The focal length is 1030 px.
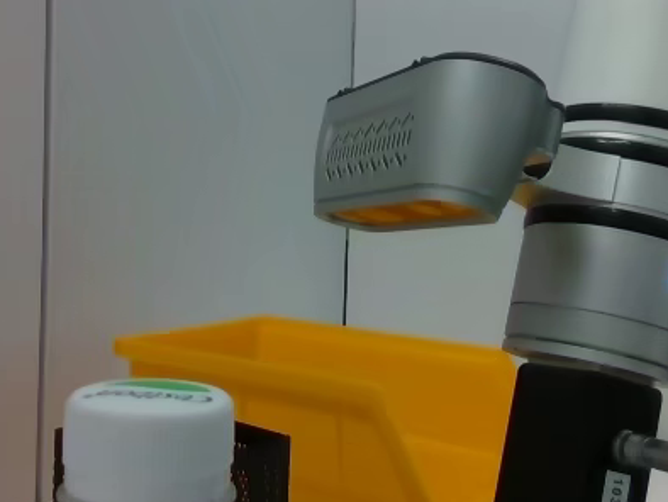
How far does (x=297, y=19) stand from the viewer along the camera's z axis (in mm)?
912

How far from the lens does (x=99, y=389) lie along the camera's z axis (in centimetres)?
19.8

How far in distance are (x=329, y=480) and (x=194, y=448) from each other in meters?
0.347

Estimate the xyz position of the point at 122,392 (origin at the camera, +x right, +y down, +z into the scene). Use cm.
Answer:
(-4.0, 2.7, 19.5)

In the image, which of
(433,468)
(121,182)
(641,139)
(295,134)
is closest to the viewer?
(641,139)

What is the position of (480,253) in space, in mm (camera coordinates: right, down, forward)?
(134, 2, 961)

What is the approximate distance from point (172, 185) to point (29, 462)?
8.94 inches

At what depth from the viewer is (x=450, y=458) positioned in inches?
24.56

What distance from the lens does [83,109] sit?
27.19 inches

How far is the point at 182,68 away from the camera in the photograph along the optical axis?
0.777 meters

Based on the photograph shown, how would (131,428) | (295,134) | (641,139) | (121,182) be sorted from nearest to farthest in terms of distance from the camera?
(131,428) < (641,139) < (121,182) < (295,134)

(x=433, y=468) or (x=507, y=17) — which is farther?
(x=507, y=17)

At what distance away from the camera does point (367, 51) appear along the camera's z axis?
3.275 feet

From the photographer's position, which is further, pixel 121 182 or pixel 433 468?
pixel 121 182

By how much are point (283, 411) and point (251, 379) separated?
0.025m

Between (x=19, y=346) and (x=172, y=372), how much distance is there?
0.138 meters

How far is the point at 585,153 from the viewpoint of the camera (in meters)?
0.385

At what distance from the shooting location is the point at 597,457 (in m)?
0.370

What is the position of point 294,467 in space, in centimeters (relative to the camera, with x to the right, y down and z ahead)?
(-2.1, 11.1, 53.6)

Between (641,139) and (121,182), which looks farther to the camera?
(121,182)

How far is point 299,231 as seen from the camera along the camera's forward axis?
3.064 ft

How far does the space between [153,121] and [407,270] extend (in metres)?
0.334

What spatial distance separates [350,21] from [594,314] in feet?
2.200
